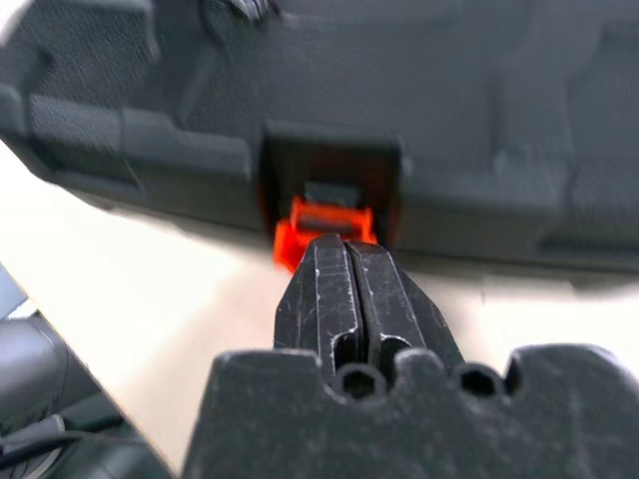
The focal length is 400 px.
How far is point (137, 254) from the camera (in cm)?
15.6
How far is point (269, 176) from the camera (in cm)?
10.9
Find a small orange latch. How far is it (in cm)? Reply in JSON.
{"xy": [300, 235], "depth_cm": 11.1}
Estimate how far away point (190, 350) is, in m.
0.141
